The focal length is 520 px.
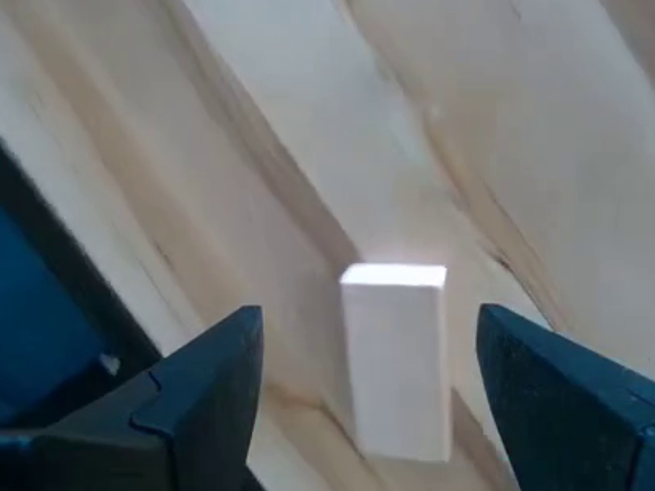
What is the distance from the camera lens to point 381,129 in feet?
0.484

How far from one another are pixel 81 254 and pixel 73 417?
152mm

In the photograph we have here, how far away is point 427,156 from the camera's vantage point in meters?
0.146

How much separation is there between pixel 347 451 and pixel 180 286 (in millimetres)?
85

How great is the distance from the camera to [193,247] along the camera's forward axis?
0.181 meters

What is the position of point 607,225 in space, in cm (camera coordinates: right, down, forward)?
(7.4, -0.5, 13.6)

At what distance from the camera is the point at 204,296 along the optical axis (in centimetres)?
18.6

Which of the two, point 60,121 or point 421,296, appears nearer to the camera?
point 421,296

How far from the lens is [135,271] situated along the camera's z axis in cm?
19.4

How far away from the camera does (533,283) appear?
14.8 cm

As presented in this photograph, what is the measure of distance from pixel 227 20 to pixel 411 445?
0.480ft

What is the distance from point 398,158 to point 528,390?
0.268 ft

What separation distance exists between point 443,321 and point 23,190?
6.43 inches

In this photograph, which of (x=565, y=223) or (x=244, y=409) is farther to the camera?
(x=565, y=223)

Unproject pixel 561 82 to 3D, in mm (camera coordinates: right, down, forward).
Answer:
(58, -41, 129)

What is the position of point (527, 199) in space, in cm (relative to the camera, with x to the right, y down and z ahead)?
(5.4, -1.2, 14.1)

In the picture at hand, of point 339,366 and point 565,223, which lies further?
point 339,366

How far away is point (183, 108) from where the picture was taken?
0.542 feet

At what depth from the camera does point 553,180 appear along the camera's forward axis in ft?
0.451

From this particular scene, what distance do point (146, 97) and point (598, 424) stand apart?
0.509 feet

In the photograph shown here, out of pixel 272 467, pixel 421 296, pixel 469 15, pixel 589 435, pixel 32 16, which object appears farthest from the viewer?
pixel 272 467

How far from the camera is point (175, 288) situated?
0.190 meters

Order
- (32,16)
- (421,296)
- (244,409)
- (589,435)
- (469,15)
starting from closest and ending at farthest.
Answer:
(589,435)
(244,409)
(469,15)
(421,296)
(32,16)
